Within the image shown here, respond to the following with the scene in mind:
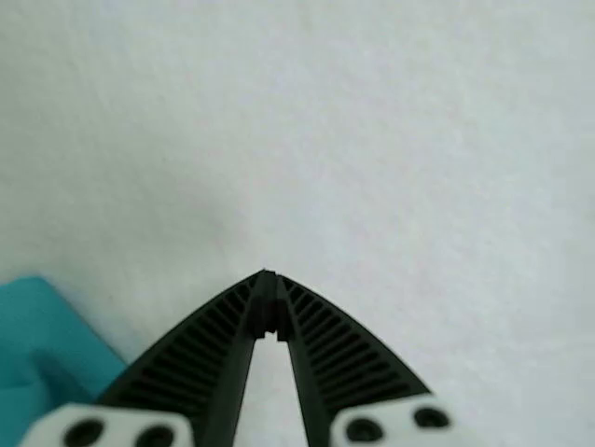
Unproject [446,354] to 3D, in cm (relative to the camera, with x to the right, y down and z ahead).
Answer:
(5.6, 4.9, 15.8)

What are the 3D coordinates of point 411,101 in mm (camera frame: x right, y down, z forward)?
(36, -38, 132)

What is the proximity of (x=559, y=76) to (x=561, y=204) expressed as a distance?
4.1 centimetres

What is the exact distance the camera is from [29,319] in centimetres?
14.2

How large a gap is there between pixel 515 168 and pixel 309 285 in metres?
0.079

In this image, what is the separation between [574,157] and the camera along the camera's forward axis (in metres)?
0.135

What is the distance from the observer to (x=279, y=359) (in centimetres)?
16.1

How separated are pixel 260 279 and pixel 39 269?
0.087 meters

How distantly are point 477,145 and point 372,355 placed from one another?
80 mm

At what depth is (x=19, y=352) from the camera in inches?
5.44

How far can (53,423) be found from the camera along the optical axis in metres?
0.071

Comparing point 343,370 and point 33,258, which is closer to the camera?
point 343,370

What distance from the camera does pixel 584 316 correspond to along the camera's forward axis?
0.152 meters

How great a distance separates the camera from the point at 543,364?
0.158 metres

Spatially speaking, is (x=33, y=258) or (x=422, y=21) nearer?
(x=422, y=21)

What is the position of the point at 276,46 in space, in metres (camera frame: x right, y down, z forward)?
(-0.006, -0.054, 0.129)

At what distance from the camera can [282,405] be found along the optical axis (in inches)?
6.60

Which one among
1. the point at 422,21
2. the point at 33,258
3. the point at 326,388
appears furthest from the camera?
the point at 33,258

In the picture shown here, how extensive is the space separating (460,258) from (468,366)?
0.044m

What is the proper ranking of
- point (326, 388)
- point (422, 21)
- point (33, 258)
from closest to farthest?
point (326, 388) → point (422, 21) → point (33, 258)

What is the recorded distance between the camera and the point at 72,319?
0.498 feet

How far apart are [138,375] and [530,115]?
132 mm

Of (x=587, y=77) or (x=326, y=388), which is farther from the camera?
(x=587, y=77)
